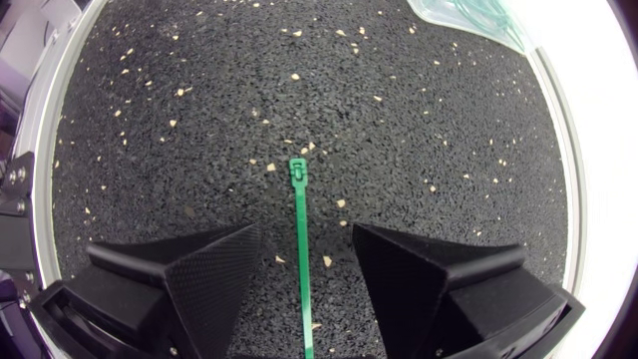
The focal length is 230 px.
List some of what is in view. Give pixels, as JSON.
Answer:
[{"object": "tie", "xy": [299, 229]}]

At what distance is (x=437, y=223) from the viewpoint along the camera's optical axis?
12.6cm

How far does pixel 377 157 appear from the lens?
0.130 meters

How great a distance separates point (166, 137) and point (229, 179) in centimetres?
5.1

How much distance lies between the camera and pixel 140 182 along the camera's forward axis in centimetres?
11.2

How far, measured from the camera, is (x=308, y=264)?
0.114m

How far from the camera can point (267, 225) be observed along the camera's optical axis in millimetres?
117

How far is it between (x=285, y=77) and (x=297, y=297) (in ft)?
0.429

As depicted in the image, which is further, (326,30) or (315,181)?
(326,30)

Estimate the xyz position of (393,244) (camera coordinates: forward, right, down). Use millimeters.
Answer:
(74, 30, 27)

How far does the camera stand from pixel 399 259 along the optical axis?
70mm

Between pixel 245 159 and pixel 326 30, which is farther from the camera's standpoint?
pixel 326 30

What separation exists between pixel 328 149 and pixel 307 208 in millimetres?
36

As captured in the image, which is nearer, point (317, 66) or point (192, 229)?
point (192, 229)

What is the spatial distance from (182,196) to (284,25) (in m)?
0.136

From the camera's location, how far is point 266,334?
0.341 feet

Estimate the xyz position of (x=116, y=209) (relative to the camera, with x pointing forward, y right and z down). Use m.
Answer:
(0.107, -0.127, 0.027)

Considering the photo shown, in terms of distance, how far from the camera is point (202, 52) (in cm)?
13.3
